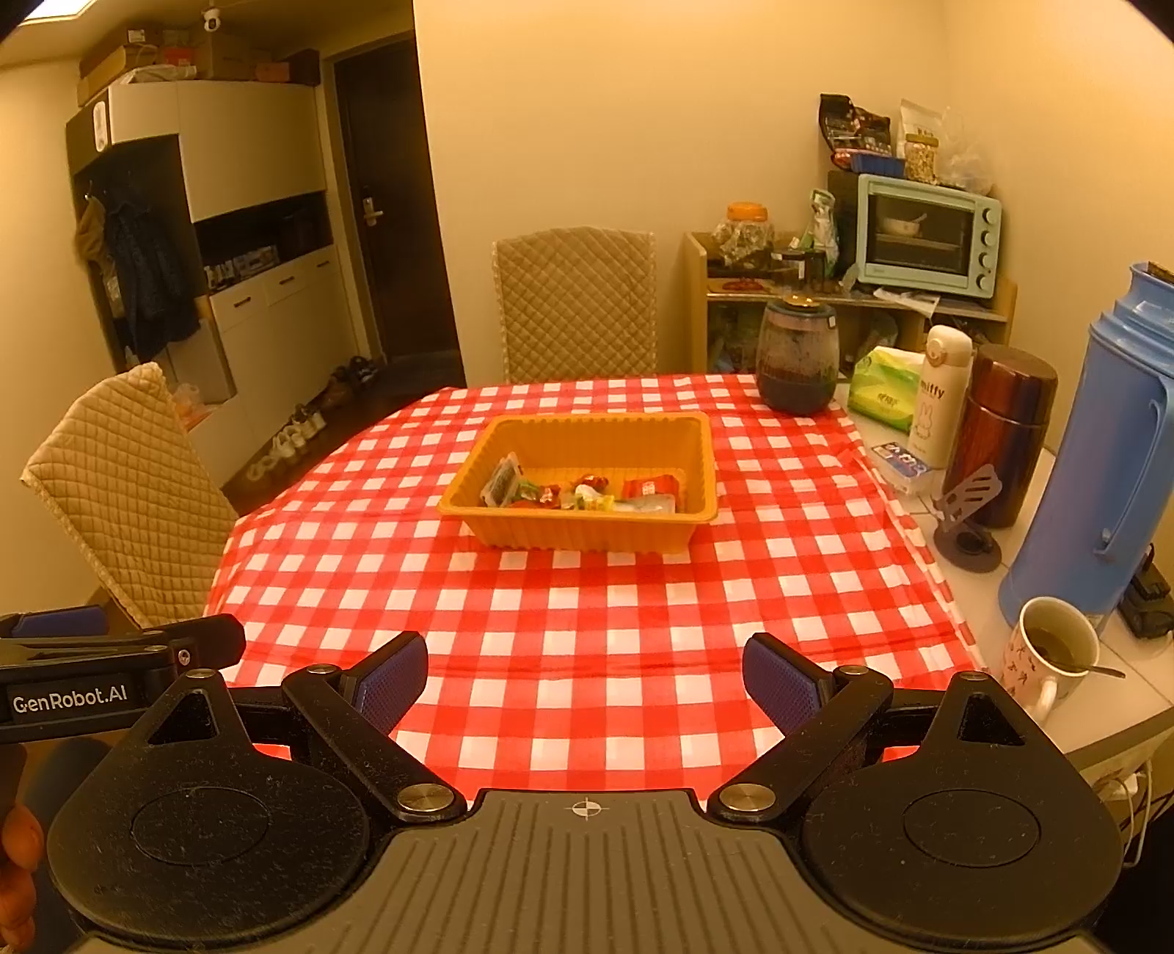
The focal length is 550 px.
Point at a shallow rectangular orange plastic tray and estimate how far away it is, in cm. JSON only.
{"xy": [556, 448], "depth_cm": 69.1}
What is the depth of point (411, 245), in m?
3.009
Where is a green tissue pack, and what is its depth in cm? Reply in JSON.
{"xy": [882, 389], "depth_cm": 73.3}
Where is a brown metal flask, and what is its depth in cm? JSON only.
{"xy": [1012, 385], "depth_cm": 44.5}
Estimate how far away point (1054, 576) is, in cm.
35.8
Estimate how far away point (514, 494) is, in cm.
63.0
